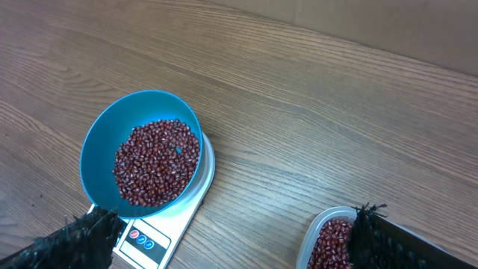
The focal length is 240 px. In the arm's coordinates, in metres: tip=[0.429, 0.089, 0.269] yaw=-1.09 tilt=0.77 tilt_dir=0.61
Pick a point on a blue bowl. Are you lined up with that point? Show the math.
Blue bowl: pixel (145, 107)
Spot straight below the gripper: (261, 218)
Offset right in the picture ≈ -0.163 m
Offset up in the picture ≈ 0.154 m
Picture right, in the arm's axes = (cos(yaw), sin(yaw)) = (cos(-1.09), sin(-1.09)) = (0.462, -0.887)
Picture up, in the arm's axes = (-sin(yaw), cos(yaw)) = (0.887, 0.462)
Move = offset right · picture right + offset up · picture up = -0.163 · (0.462, -0.887) + 0.154 · (0.887, 0.462) = (0.061, 0.216) m
New position = tip + move = (0.429, 0.089) + (0.061, 0.216) = (0.490, 0.305) m
Length of the move = √(0.061² + 0.216²) = 0.224 m
Lined up (within 0.02 m)? 0.224 ≥ 0.02, so no
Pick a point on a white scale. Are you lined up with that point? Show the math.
White scale: pixel (150, 237)
Spot straight below the gripper: (261, 218)
Offset right in the picture ≈ -0.161 m
Offset up in the picture ≈ -0.028 m
Picture right, in the arm's axes = (cos(yaw), sin(yaw)) = (cos(-1.09), sin(-1.09)) = (0.462, -0.887)
Picture up, in the arm's axes = (-sin(yaw), cos(yaw)) = (0.887, 0.462)
Move = offset right · picture right + offset up · picture up = -0.161 · (0.462, -0.887) + (-0.028) · (0.887, 0.462) = (-0.099, 0.130) m
New position = tip + move = (0.429, 0.089) + (-0.099, 0.130) = (0.330, 0.219) m
Length of the move = √((-0.099)² + 0.130²) = 0.163 m
Lined up (within 0.02 m)? 0.163 ≥ 0.02, so no
